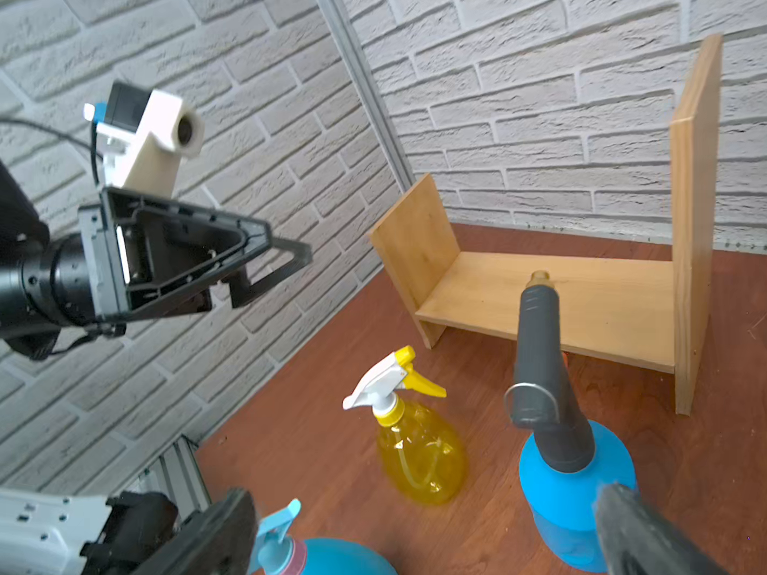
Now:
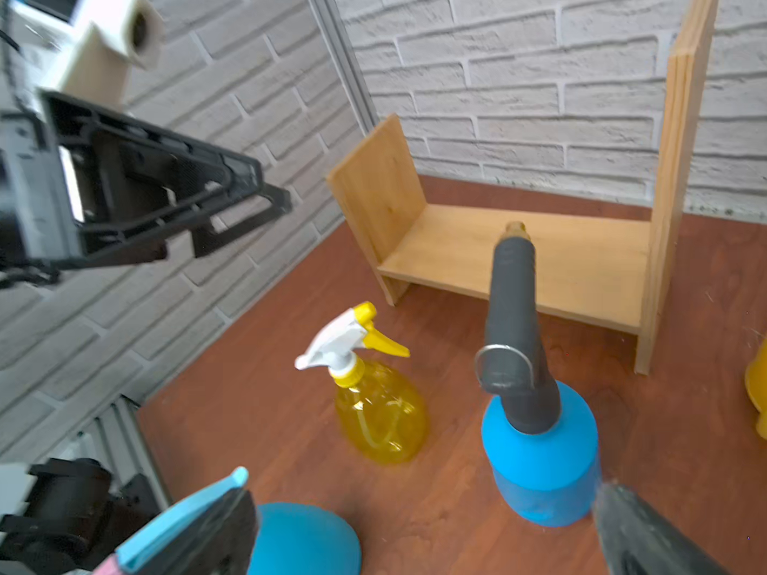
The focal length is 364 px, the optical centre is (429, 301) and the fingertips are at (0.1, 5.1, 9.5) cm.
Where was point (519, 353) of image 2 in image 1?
[544, 391]
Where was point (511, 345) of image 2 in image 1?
[537, 383]
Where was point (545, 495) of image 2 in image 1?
[584, 536]
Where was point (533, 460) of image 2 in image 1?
[569, 499]
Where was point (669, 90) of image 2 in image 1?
[674, 152]
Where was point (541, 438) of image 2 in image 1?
[577, 476]
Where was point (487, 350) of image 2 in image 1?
[514, 388]
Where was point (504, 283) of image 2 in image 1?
[530, 327]
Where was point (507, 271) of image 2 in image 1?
[532, 316]
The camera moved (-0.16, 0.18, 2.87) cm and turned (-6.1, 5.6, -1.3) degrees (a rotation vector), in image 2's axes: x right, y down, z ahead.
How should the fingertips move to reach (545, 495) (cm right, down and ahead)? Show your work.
Match in image 1: (584, 536)
Lens distortion: small, but non-square pixels can throw off triangulation
Depth by eye ≈ 28.4 cm
Right of the camera ≈ 9.1 cm
Down from the camera ≈ 14.2 cm
Offset = (right, down, depth) − fingertips = (9.1, 14.2, 28.4) − (0.1, 5.1, 9.5) = (9.0, 9.1, 18.9) cm
Between the fingers? no
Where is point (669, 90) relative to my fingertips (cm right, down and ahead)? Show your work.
Match in image 1: (674, 152)
Lens distortion: small
With the camera's turn undone = (674, 152) rotated by (6.1, -5.6, 1.3) degrees = (639, 120)
Disparity in x = 639 − 669 = -30 px
Pixels from centre = 639 − 429 = 210 px
Depth = (focal length × move right − pixels from centre × move ahead) / disparity = (364 × (-0.16) − 210 × 2.87) / (-30) = (-58.24 − 602.7) / (-30) = -660.94 / (-30) = 22.0 cm
Right of the camera ≈ 14.6 cm
Down from the camera ≈ -11.9 cm
Offset = (right, down, depth) − fingertips = (14.6, -11.9, 22.0) − (0.1, 5.1, 9.5) = (14.5, -17.0, 12.5) cm
Between the fingers? no
